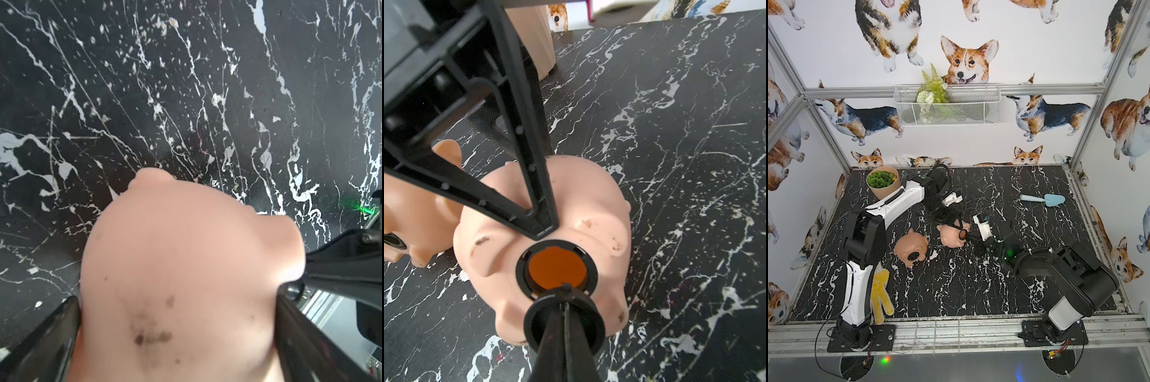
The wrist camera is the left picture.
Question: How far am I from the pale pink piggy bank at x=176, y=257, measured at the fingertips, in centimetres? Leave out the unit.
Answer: 3.2

